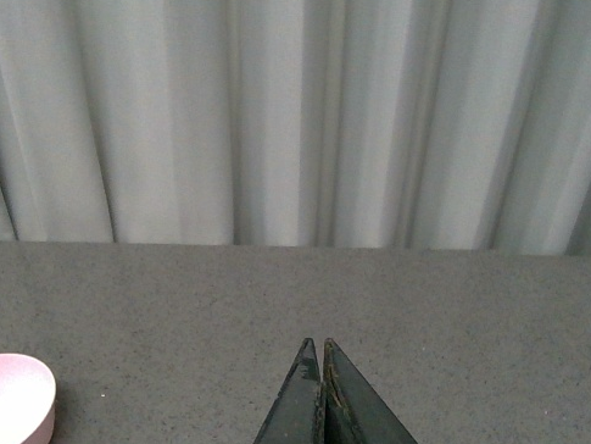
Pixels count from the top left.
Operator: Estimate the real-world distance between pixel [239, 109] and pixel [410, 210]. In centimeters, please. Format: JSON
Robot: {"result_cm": 29.3}
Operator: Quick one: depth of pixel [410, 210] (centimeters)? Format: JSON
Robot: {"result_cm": 73.5}
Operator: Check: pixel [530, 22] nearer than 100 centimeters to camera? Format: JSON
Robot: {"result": true}
